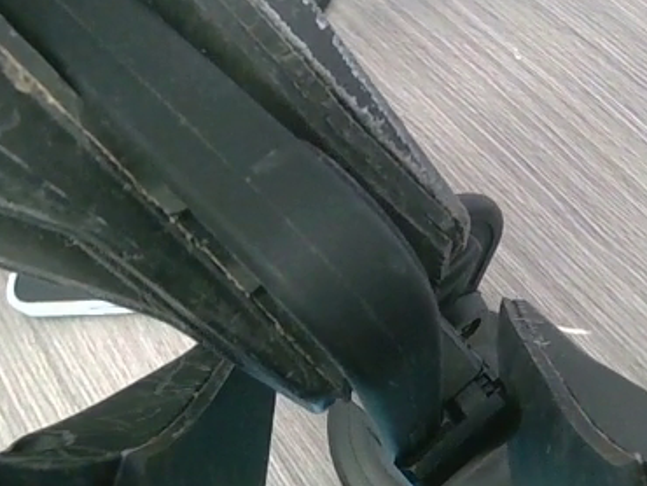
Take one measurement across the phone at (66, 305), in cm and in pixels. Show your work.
Physical size ~ 5.2 cm
Endpoints: (7, 290), (105, 315)
Size in the image = sqrt((105 - 7)**2 + (315 - 290)**2) = 101 px
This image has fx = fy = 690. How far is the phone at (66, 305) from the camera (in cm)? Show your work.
Distance = focal length * physical size / size in the image = 690 * 5.2 / 101 = 35.5 cm
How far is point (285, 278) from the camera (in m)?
0.072
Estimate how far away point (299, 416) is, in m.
0.323
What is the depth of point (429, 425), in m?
0.104
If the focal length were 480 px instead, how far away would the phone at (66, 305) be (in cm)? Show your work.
Distance = focal length * physical size / size in the image = 480 * 5.2 / 101 = 24.7 cm
